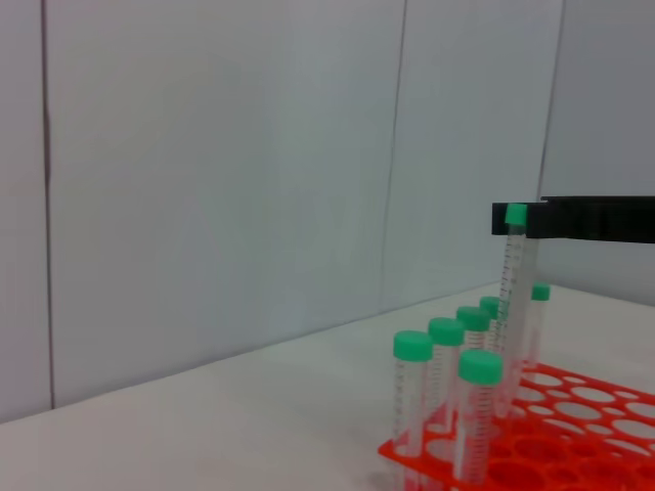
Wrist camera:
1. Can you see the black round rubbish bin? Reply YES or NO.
NO.
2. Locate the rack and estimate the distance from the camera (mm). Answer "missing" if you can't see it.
column 573, row 450, 361 millimeters
